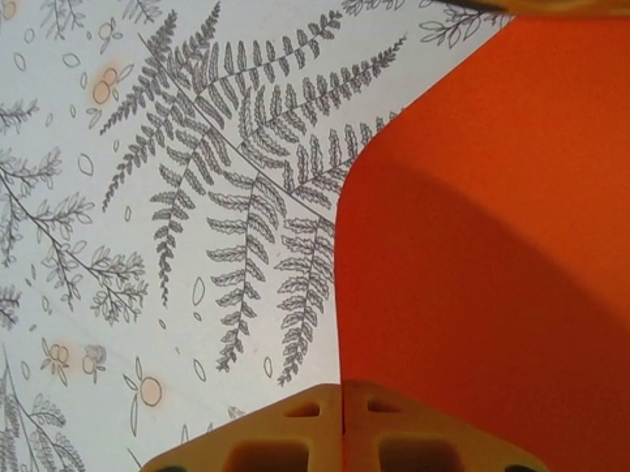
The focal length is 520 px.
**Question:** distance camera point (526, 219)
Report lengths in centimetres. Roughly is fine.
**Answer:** 11 cm

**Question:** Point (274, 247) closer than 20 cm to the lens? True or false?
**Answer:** true

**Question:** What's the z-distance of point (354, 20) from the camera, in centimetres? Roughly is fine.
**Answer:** 14 cm

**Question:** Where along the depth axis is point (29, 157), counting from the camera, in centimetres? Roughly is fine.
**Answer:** 20 cm

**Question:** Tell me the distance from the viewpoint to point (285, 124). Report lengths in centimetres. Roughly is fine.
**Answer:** 15 cm

